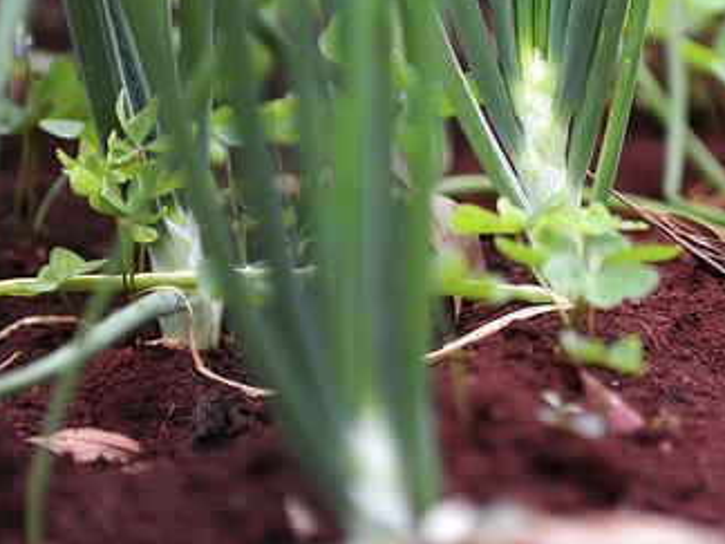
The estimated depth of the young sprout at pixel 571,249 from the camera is 65.5 centimeters.
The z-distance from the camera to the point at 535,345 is 67.9 centimeters.
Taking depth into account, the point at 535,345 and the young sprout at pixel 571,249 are 3.5 centimeters apart.
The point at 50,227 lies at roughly 81.6 centimeters from the camera.
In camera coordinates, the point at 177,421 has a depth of 70.2 centimeters.
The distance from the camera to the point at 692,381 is 68.5 centimeters.
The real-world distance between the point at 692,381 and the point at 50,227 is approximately 23.3 centimeters.
